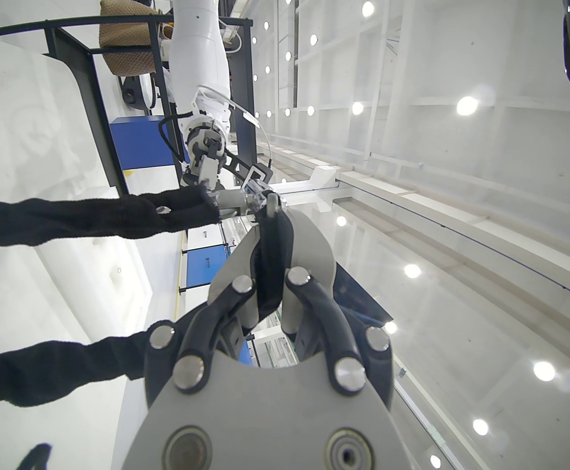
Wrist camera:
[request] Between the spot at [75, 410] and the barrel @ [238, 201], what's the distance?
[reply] 0.41 meters
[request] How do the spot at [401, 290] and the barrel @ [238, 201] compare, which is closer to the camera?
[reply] The barrel @ [238, 201]
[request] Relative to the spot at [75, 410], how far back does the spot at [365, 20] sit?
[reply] 3.48 meters
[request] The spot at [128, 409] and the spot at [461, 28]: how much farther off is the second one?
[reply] 1.40 meters
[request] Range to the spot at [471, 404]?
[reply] 2.70 meters
